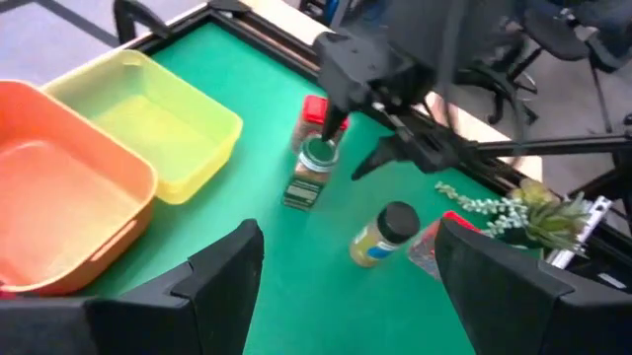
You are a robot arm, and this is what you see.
Along the tool axis, the orange tray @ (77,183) sits beyond the tool tip by 24 centimetres.
Looking down the gripper's axis, the fingertips are behind the spice jar @ (319,152) by 25 centimetres.
In this image, the spice jar @ (319,152) sits on the gripper's left.
Measured from the fingertips, the small jar @ (393,227) is 24 centimetres away.
